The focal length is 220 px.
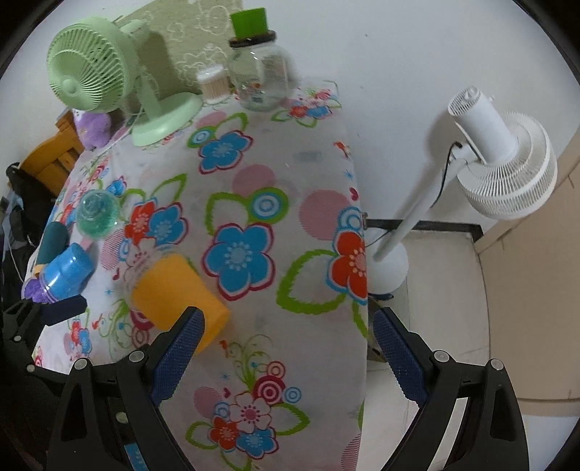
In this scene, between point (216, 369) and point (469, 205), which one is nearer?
point (216, 369)

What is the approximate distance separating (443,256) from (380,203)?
47.7 centimetres

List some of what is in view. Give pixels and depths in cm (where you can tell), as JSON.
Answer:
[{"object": "green desk fan", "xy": [109, 80]}, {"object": "cotton-swab pot", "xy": [214, 83], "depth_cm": 32.7}, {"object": "white floor fan", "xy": [500, 163]}, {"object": "glass jar", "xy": [259, 76]}]

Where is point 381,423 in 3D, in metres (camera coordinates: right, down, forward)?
(0.403, 0.754, 0.673)

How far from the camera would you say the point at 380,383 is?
0.751 meters

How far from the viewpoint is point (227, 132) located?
0.317 m

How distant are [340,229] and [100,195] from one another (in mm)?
334

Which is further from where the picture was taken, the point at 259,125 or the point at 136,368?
the point at 259,125

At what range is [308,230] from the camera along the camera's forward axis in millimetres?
233

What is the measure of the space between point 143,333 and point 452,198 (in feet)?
3.473

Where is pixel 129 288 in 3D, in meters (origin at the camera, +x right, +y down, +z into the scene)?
(-0.199, 0.052, 0.225)

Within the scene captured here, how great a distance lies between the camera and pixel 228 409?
0.544 ft

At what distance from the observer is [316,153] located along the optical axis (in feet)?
0.910

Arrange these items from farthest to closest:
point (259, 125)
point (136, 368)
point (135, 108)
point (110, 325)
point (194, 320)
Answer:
1. point (135, 108)
2. point (259, 125)
3. point (110, 325)
4. point (194, 320)
5. point (136, 368)

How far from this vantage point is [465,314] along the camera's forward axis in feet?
2.606

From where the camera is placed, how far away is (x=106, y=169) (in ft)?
1.109

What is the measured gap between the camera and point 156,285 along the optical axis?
15.6 centimetres

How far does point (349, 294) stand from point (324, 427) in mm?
132
